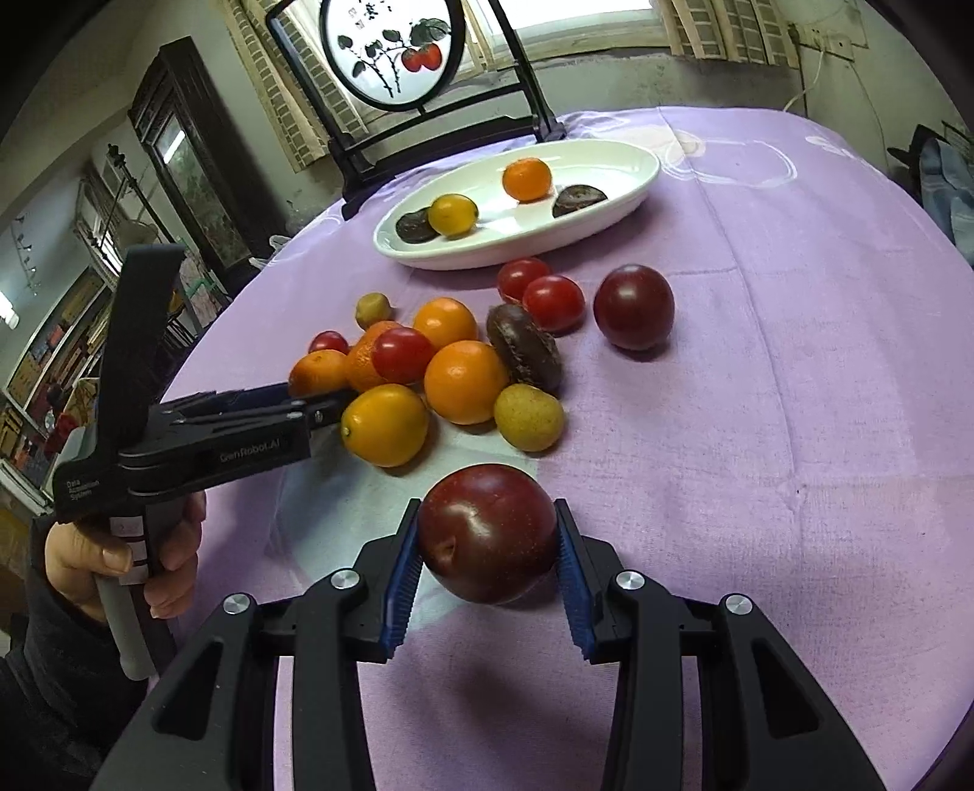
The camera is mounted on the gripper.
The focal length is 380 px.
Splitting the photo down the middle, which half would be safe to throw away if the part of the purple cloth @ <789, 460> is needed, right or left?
Left

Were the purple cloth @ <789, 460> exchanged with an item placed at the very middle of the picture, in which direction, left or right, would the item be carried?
Right

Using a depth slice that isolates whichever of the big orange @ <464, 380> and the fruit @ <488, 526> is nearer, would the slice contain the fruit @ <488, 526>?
Yes

